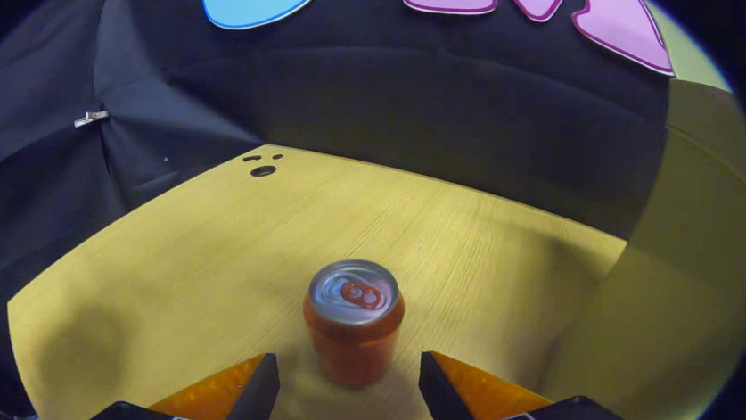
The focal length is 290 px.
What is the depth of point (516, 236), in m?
0.351
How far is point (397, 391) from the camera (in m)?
0.202
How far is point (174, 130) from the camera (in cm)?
62.9
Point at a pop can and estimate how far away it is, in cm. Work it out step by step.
Position in the image: (355, 300)
Edges: (303, 308), (397, 334)
Apparent size = sqrt((397 - 303)^2 + (334 - 308)^2) = 98 px
Real size: about 5.4 cm
Distance = focal length * real size / apparent size = 290 * 5.4 / 98 = 16.0 cm
